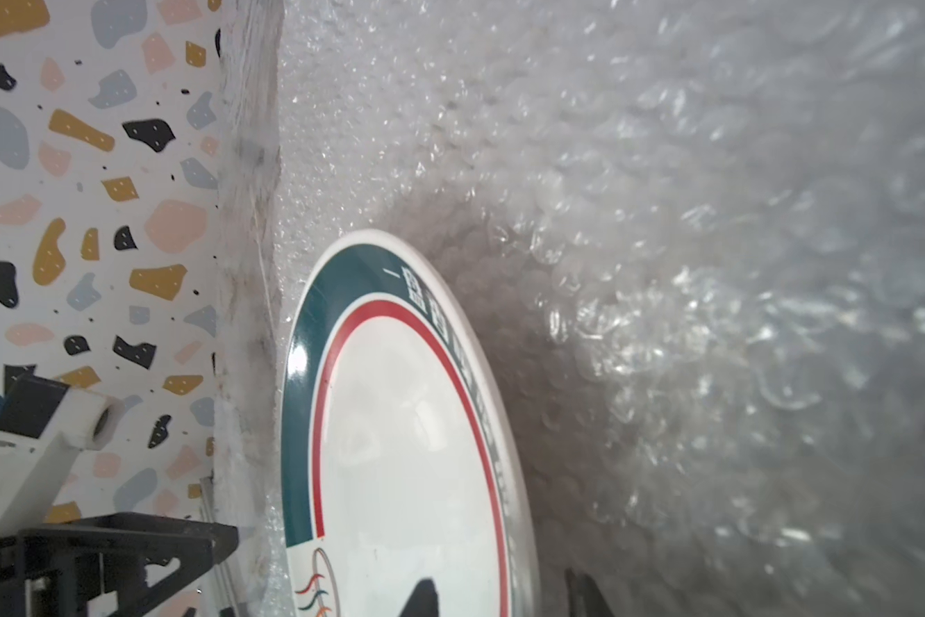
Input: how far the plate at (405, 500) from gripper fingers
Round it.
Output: 7 centimetres
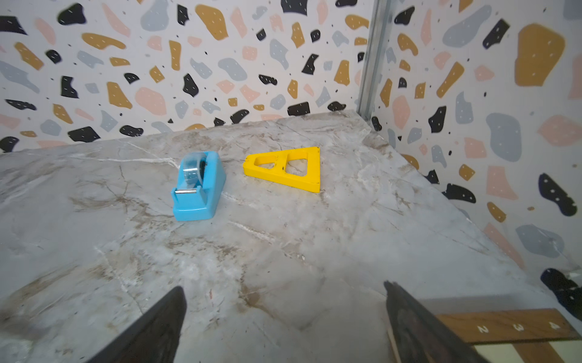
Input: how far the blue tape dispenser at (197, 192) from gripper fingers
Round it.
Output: 19 centimetres
